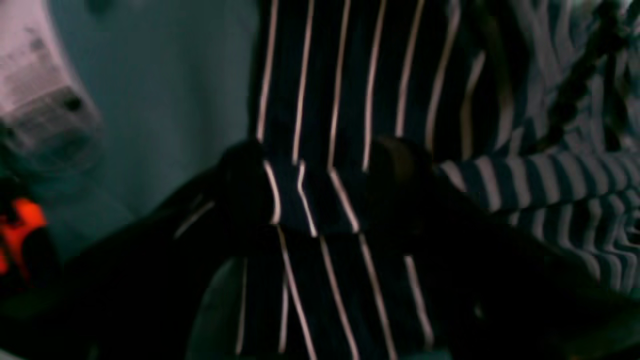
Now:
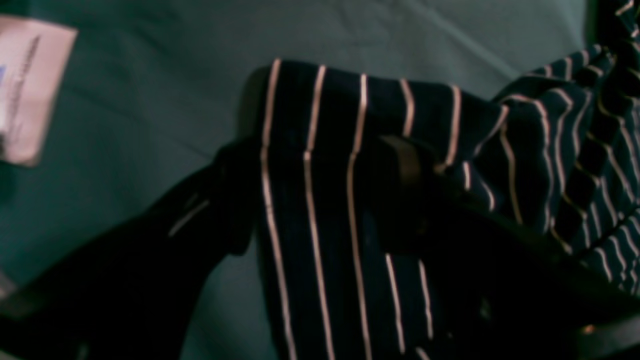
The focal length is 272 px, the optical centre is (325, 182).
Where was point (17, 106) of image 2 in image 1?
out of view
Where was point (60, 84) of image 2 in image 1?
out of view
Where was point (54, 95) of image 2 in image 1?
out of view
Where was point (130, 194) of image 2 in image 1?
[195, 56]
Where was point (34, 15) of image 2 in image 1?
out of view
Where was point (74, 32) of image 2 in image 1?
out of view
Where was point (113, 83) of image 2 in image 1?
out of view
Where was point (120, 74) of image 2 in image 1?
out of view
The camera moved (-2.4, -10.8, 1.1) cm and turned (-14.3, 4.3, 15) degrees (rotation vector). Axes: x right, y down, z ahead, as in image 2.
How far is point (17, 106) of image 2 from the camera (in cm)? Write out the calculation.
In image 1: out of view, so can't triangulate
Estimated depth ≈ 12.9 cm
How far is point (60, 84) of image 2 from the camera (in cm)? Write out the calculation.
In image 1: out of view, so can't triangulate
Estimated depth ≈ 13.4 cm
